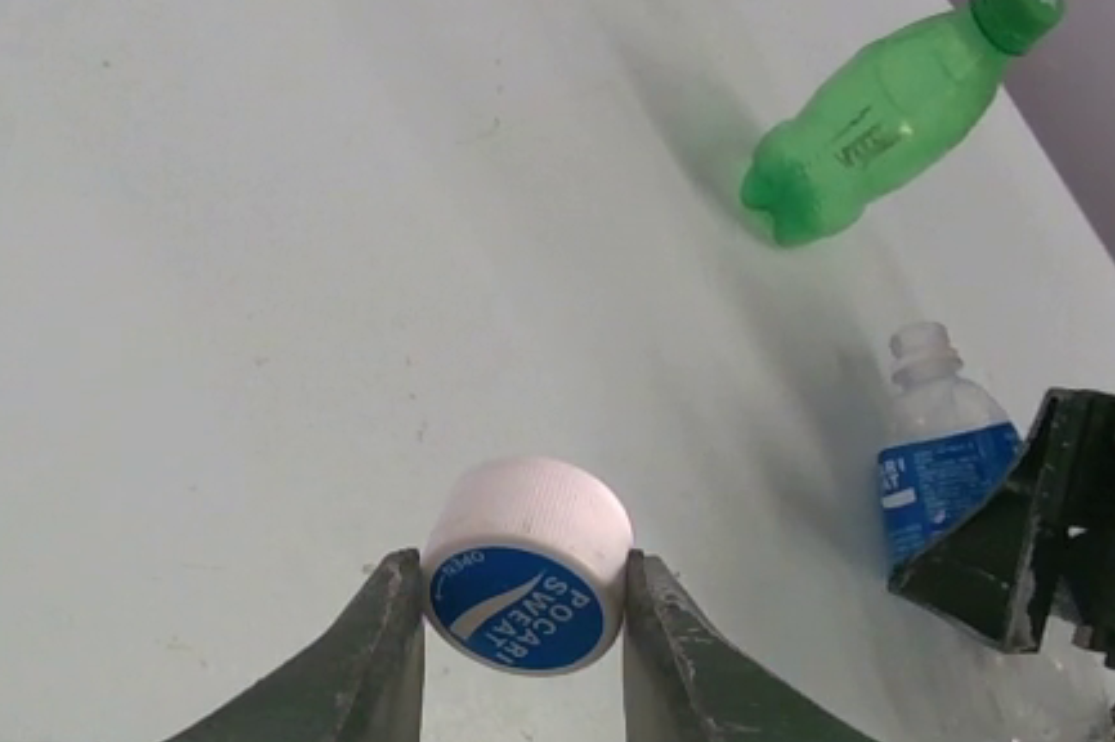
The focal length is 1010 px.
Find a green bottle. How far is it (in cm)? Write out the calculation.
Pixel: (920, 88)
Edges: (864, 50), (950, 150)
Span in pixels = √((950 − 864)² + (150 − 50)²) = 132 px
Real span ≈ 5.6 cm
Distance = focal length × real span / span in pixels = 1010 × 5.6 / 132 = 42.8 cm
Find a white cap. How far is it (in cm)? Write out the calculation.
Pixel: (529, 542)
Edges: (509, 671), (541, 460)
Span in pixels = √((541 − 509)² + (671 − 460)²) = 213 px
Real span ≈ 3.0 cm
Distance = focal length × real span / span in pixels = 1010 × 3.0 / 213 = 14.2 cm
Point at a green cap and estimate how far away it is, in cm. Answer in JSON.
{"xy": [1015, 6], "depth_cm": 37.9}
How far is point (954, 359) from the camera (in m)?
0.467
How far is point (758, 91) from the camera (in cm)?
53.5
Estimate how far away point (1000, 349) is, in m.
0.555
